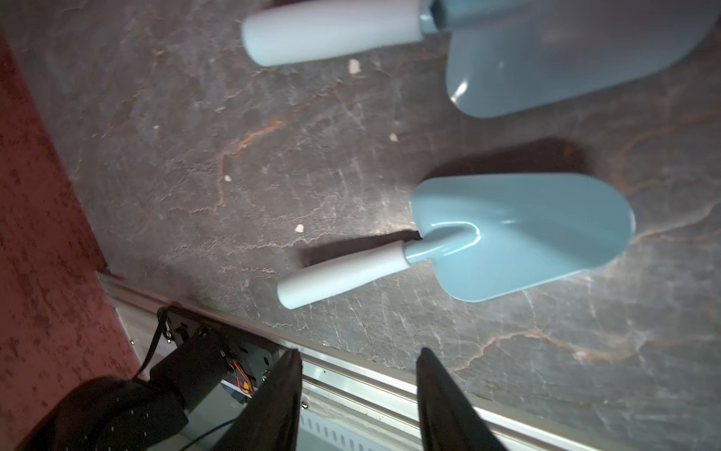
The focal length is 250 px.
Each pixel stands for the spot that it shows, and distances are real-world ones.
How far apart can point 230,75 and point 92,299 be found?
513 mm

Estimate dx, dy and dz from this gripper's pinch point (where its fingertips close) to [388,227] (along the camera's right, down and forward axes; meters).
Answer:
(0.022, -0.047, 0.076)

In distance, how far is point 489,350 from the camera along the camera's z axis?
0.169 meters

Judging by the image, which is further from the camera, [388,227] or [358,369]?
[358,369]

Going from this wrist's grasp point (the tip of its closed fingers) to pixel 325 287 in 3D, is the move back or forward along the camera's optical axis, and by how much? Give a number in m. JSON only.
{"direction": "forward", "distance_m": 0.081}

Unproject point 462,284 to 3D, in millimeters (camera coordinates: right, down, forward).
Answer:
(65, 36, 153)

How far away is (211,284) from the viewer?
11.52 inches

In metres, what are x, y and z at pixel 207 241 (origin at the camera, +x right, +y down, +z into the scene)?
(-0.156, 0.020, 0.267)

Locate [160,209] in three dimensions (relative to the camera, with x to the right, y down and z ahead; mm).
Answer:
(-221, -12, 287)

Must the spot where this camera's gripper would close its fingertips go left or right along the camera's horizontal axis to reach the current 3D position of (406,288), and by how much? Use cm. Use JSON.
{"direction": "right", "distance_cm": 3.6}

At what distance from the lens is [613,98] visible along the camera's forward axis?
0.106m

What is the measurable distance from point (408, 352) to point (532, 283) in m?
0.107

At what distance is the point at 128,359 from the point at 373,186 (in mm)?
641

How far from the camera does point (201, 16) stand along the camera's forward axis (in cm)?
17.9

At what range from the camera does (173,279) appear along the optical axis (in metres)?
0.330

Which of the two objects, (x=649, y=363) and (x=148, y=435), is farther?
(x=148, y=435)

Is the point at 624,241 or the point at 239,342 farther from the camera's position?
the point at 239,342

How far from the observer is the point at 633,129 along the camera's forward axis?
106mm

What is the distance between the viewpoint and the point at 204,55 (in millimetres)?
189

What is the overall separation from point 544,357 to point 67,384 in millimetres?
688

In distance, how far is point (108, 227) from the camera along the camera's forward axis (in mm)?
363

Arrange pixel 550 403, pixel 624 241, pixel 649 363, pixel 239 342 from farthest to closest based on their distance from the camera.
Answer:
pixel 239 342
pixel 550 403
pixel 649 363
pixel 624 241

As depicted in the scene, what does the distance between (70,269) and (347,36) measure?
1.911 ft

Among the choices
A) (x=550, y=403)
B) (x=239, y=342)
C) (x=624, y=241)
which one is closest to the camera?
(x=624, y=241)

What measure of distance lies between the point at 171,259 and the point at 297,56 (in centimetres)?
29.5

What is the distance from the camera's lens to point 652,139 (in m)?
0.105

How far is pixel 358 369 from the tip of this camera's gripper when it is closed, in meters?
0.155
